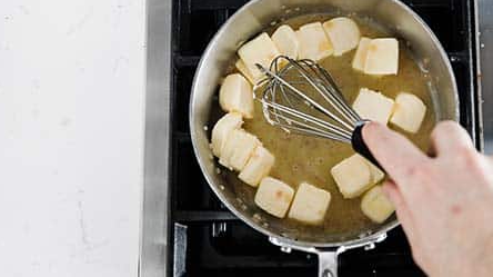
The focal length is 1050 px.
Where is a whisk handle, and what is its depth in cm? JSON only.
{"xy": [361, 142], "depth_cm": 77.8}
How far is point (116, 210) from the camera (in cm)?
90.9
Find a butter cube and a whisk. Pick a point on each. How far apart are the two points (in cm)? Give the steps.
Butter cube: at (258, 53), depth: about 92.6 cm
Whisk: at (309, 102), depth: about 89.6 cm
Difference in the image plane: about 6.3 cm
Depth difference = 92.6 - 89.6 = 3.0 cm
Total distance = sqrt(difference in the image plane^2 + depth difference^2) = sqrt(6.3^2 + 3.0^2) = 7.0 cm
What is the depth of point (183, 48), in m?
0.942
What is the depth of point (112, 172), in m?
0.914
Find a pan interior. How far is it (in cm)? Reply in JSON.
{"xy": [303, 12], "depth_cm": 95.3}
